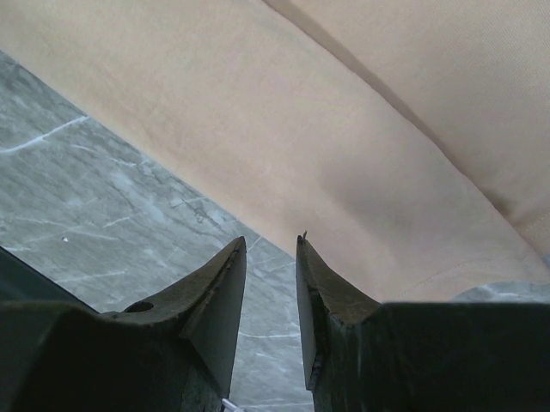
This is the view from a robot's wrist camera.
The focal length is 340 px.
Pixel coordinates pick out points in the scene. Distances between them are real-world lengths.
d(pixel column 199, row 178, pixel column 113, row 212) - 8.5 centimeters
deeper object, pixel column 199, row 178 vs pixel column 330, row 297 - pixel column 199, row 178
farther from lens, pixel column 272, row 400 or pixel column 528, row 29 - pixel column 272, row 400
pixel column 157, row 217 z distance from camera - 24.8 centimeters
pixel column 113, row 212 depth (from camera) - 25.4 centimeters
